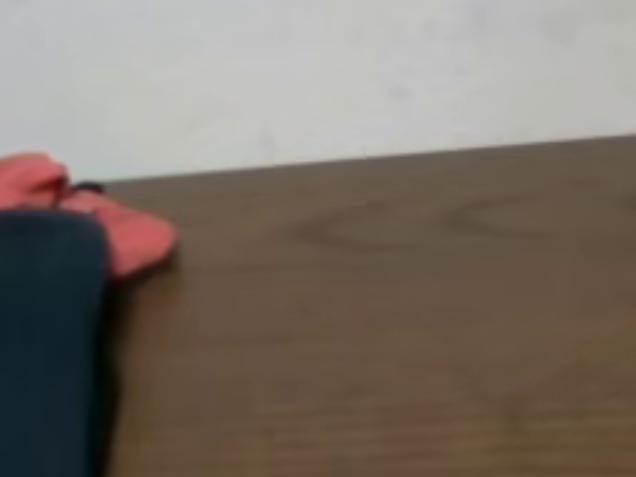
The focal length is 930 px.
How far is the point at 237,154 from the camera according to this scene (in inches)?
25.17

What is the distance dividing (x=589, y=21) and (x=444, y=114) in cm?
11.3

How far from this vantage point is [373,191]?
586 mm

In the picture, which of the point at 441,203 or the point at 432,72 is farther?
the point at 432,72

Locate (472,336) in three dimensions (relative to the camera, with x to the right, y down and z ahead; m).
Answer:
(0.074, 0.047, 0.432)

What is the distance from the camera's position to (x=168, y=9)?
1.962ft

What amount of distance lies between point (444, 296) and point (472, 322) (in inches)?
1.13

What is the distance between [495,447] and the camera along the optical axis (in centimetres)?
36.1

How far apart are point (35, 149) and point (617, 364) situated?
0.416 m

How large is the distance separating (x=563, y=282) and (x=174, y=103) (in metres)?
0.292

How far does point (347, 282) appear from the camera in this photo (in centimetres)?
48.9

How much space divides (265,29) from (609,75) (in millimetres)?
228

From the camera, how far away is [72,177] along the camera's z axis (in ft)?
2.140

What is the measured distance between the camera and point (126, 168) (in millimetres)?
647

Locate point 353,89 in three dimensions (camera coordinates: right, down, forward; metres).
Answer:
(0.026, -0.098, 0.615)

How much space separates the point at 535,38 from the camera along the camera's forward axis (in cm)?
59.4

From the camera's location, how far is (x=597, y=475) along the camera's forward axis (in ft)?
1.112

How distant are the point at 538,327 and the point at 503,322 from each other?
1.7 cm

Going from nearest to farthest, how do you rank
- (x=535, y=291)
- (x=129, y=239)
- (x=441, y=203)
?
(x=535, y=291) → (x=129, y=239) → (x=441, y=203)

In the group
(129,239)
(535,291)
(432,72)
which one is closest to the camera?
(535,291)

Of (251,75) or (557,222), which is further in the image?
(251,75)

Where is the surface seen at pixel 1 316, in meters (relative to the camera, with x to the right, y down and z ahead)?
(-0.133, 0.034, 0.421)

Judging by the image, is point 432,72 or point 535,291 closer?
point 535,291
